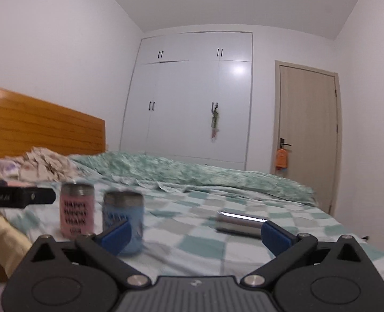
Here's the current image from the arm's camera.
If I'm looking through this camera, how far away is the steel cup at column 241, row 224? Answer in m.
Approximately 0.525 meters.

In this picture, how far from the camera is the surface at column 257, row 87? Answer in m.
Approximately 2.371 meters.

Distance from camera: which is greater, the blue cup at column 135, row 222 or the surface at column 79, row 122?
The surface at column 79, row 122.

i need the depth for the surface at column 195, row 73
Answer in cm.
Approximately 260.1 centimeters.

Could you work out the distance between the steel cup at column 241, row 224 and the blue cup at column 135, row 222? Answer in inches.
Approximately 12.4 inches.

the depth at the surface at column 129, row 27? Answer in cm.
Approximately 256.2 centimeters.

